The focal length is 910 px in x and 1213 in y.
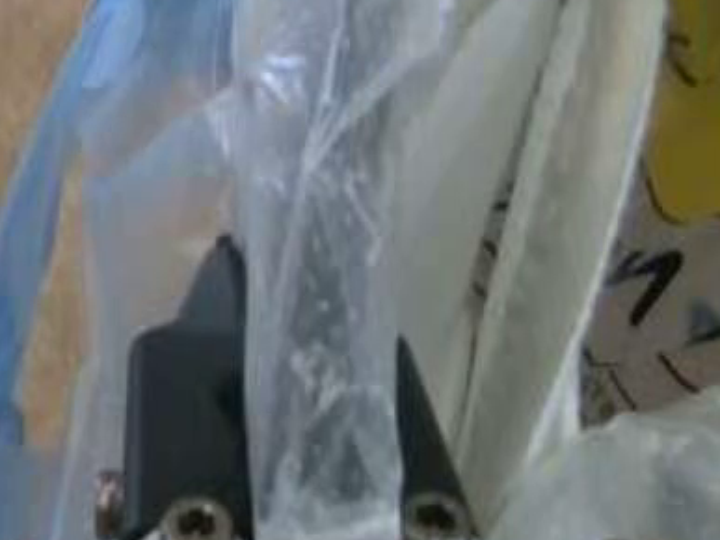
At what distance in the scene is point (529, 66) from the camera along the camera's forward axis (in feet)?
0.505

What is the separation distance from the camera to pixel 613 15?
15.2cm

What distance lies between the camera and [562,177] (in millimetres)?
150

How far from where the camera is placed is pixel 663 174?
23.8cm

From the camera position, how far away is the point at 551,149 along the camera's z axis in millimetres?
152

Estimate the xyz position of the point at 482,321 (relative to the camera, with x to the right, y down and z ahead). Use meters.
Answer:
(0.019, 0.006, 0.152)

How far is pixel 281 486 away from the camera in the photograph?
9.9 centimetres

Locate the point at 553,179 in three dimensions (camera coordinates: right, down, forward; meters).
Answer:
(0.029, -0.010, 0.151)

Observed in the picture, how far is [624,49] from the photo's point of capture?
0.150 m

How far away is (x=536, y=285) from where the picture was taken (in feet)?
0.490

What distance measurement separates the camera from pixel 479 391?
5.91 inches
